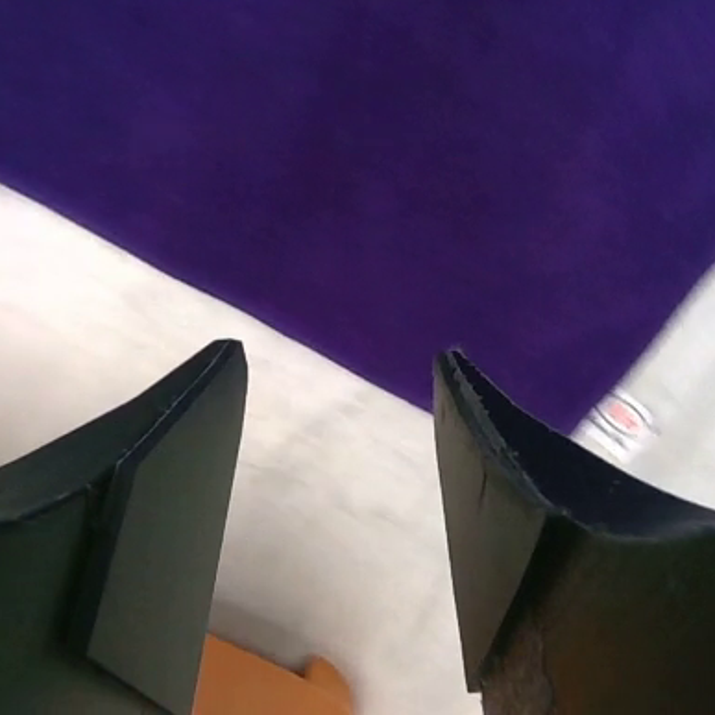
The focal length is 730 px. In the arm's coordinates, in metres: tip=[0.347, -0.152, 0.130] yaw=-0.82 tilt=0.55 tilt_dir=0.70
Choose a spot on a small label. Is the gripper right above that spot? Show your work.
Small label: pixel (618, 420)
Where the gripper would land: (340, 220)
Offset right in the picture ~ 0.113 m
Offset up in the picture ~ -0.085 m
Picture right, in the arm's axes = (cos(yaw), sin(yaw)) = (cos(-0.82), sin(-0.82)) = (0.682, -0.731)
Picture up, in the arm's axes = (-sin(yaw), cos(yaw)) = (0.731, 0.682)
Move = offset right * picture right + offset up * picture up = 0.113 * (0.682, -0.731) + (-0.085) * (0.731, 0.682) = (0.015, -0.141) m
Goal = tip + move = (0.347, -0.152) + (0.015, -0.141) = (0.362, -0.293) m
Length of the move = sqrt(0.015**2 + (-0.141)**2) = 0.142 m
Lined up (within 0.02 m)? 0.142 >= 0.02, so no
